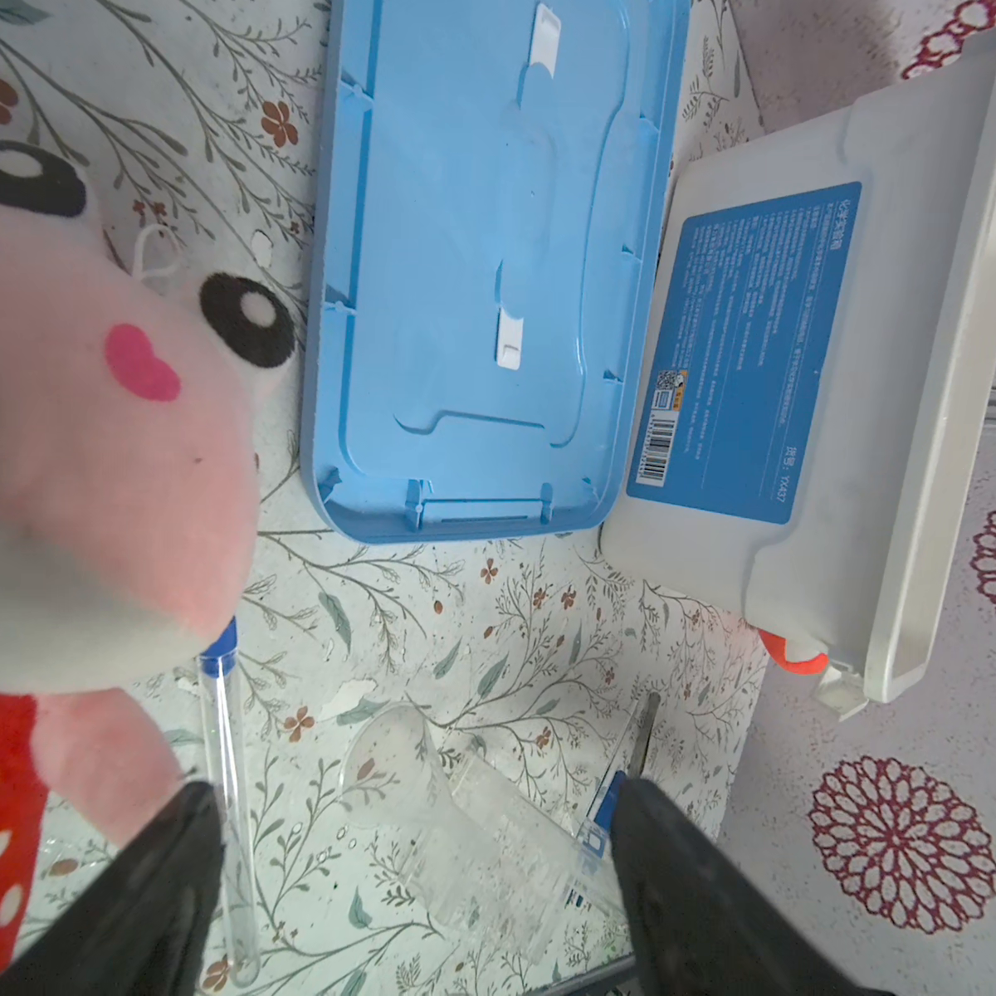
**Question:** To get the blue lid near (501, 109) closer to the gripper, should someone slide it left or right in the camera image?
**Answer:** Left

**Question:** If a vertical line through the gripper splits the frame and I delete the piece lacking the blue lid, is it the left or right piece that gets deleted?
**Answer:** Left

